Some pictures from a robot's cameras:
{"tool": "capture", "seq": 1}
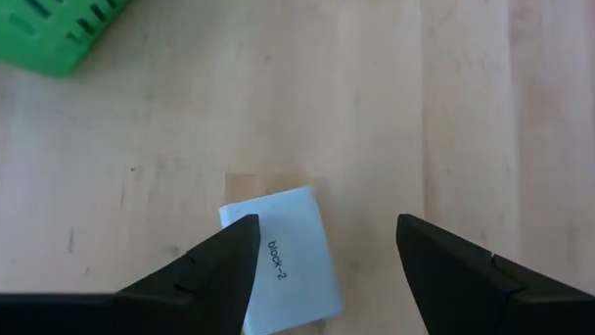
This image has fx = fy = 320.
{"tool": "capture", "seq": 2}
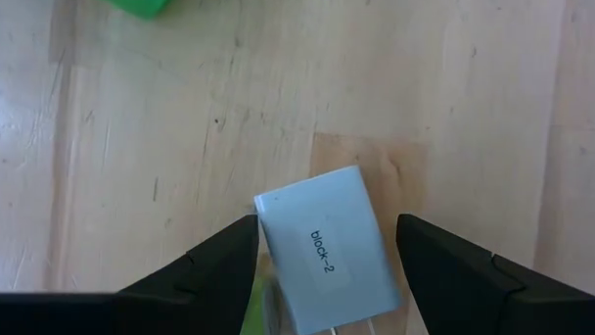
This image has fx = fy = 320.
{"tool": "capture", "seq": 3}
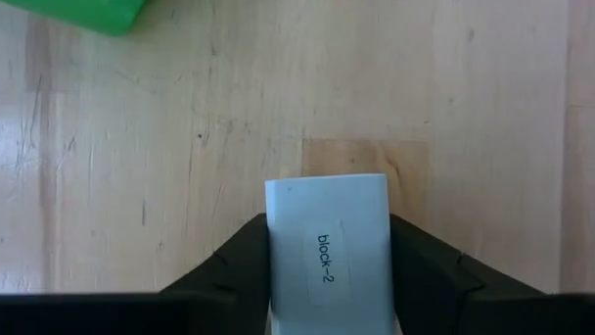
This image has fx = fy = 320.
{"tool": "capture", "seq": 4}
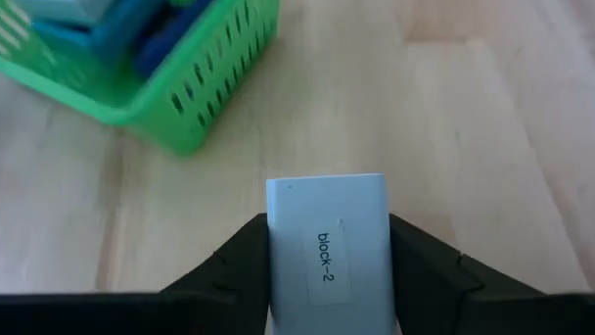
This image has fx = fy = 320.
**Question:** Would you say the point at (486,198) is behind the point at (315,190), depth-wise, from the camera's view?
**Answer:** Yes

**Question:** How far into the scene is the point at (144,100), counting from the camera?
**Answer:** About 3.6 inches

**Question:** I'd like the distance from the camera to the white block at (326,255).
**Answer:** About 3.4 inches

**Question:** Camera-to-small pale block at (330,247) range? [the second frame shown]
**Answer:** About 3.9 inches

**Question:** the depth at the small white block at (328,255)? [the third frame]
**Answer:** About 3.3 inches

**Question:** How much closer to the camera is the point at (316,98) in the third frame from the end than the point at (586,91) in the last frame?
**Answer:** 1.1 inches

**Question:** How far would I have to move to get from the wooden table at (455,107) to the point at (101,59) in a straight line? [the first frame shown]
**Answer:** About 6.1 inches

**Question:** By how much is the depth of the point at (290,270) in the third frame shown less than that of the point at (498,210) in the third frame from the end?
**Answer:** 1.2 inches

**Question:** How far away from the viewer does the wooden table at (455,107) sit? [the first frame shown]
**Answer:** About 5.7 inches

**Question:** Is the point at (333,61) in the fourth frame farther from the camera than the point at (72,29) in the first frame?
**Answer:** Yes

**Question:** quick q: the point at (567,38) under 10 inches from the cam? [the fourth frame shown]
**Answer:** Yes

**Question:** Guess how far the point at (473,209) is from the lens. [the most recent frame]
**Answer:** About 5.0 inches

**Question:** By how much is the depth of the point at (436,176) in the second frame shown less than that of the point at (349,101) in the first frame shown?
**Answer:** 0.9 inches

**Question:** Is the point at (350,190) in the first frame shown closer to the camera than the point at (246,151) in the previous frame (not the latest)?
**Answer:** No

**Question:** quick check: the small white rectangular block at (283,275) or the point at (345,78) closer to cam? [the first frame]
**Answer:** The small white rectangular block at (283,275)

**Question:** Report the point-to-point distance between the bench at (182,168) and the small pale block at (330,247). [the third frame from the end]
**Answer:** About 2.5 inches

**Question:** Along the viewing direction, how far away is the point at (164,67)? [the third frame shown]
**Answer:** About 4.3 inches

